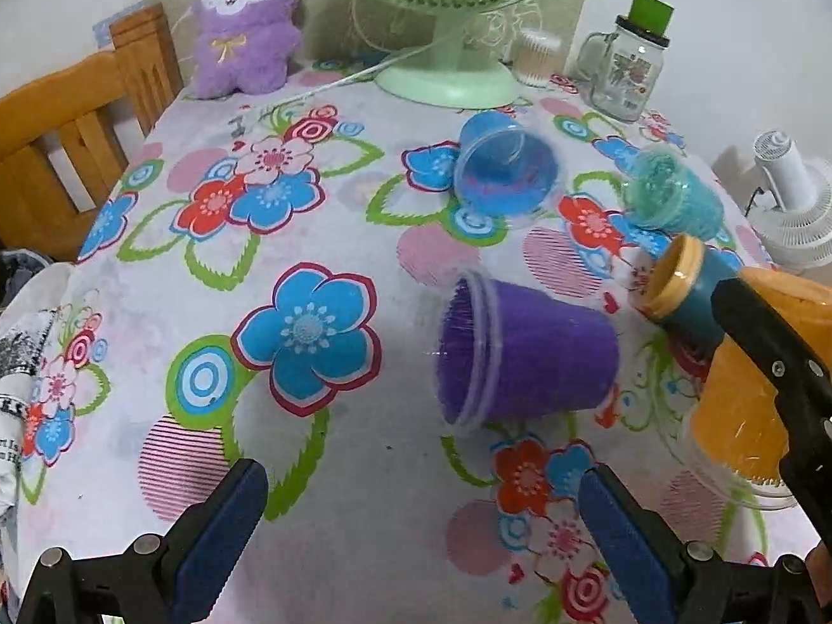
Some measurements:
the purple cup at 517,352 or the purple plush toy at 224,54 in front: purple cup
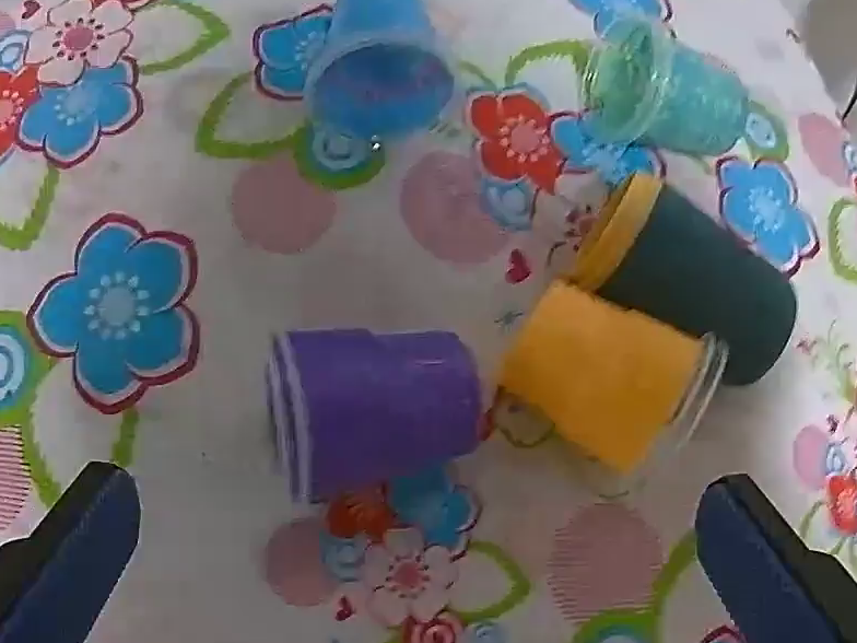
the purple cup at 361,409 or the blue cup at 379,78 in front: purple cup
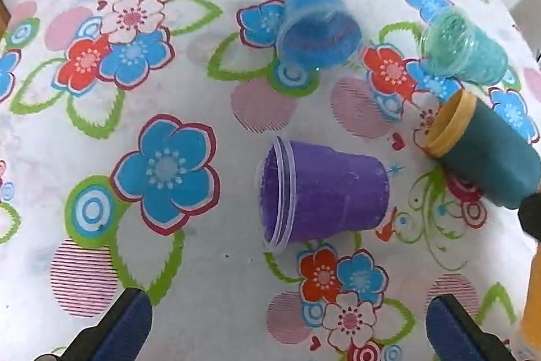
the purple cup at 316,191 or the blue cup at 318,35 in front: purple cup
